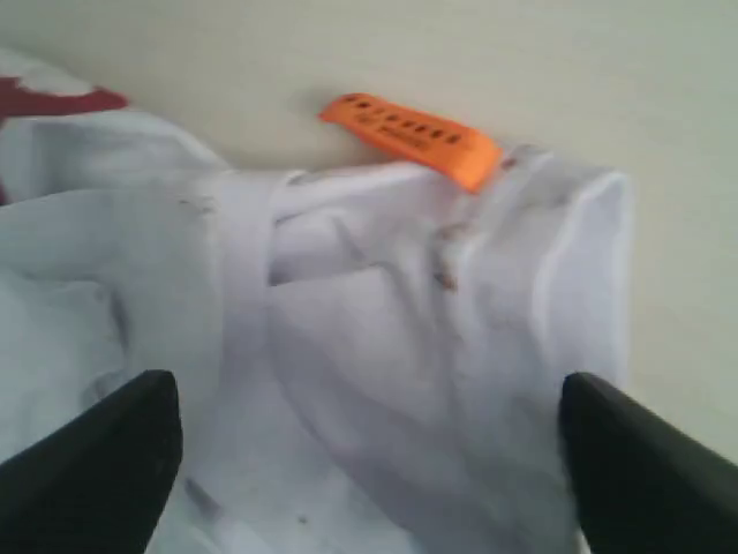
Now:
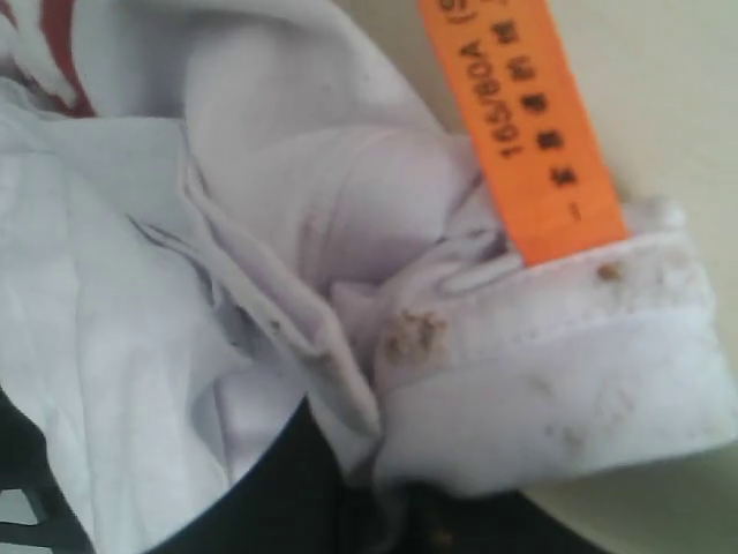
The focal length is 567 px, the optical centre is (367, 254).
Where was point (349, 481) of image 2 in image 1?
moved
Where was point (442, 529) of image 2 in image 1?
on the gripper
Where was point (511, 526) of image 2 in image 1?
on the gripper
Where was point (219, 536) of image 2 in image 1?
on the gripper
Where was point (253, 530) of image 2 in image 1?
on the gripper
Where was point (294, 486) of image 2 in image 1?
on the gripper
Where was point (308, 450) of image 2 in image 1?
on the gripper
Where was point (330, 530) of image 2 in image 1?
on the gripper
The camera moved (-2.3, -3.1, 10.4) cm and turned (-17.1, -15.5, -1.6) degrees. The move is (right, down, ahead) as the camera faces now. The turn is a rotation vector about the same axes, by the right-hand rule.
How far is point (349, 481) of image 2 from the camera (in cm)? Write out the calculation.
Match in image 1: it moved, so can't triangulate
Estimated depth ≈ 8.3 cm
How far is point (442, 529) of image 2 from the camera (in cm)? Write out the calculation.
Match in image 1: it moves with the camera, so can't triangulate
Estimated depth ≈ 6.5 cm
